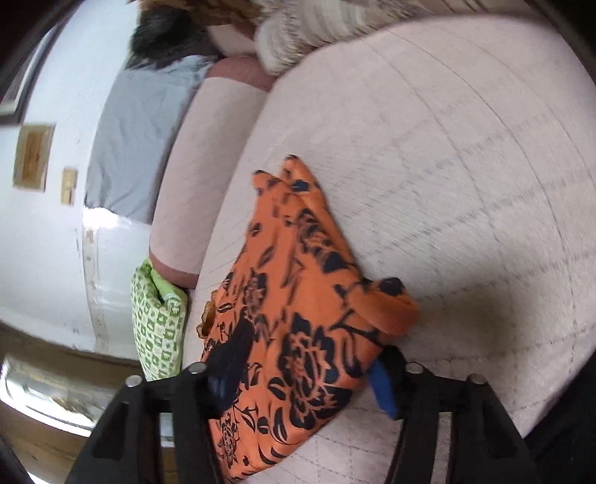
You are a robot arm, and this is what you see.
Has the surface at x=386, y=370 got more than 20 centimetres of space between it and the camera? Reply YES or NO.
NO

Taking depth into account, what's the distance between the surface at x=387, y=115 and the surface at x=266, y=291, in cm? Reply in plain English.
Roughly 17.7 centimetres in a straight line.

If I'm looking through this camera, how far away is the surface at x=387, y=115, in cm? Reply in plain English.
Approximately 14.4 centimetres.

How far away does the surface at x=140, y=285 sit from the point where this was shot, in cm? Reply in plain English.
Estimated at 74.0 centimetres.

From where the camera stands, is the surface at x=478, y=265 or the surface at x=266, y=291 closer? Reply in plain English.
That would be the surface at x=478, y=265.

